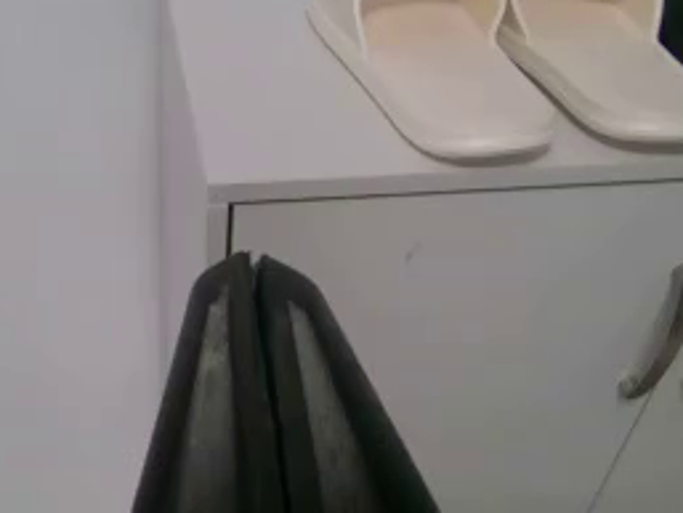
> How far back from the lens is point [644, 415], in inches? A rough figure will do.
20 inches.
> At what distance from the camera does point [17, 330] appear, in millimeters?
700 millimeters.
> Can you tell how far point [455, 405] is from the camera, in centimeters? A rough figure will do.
47 centimeters.
